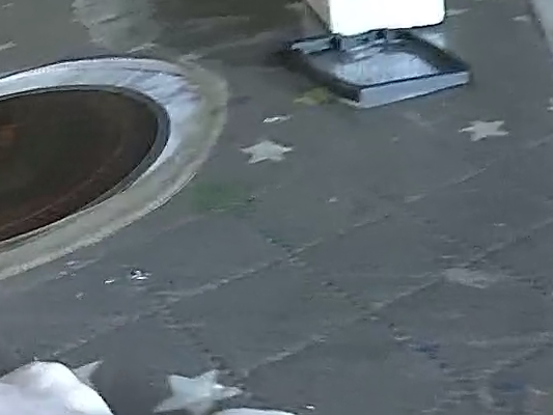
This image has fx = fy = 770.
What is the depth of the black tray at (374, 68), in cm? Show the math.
Physical size ≈ 10.1 cm
Opposite edges: (302, 72), (464, 63)
Size in the image = √((464 − 302)² + (72 − 63)²) = 162 px
Depth = focal length × physical size / size in the image = 770 × 10.1 / 162 = 48.0 cm
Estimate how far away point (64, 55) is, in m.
0.598
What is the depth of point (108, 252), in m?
0.336
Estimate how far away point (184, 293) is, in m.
0.302
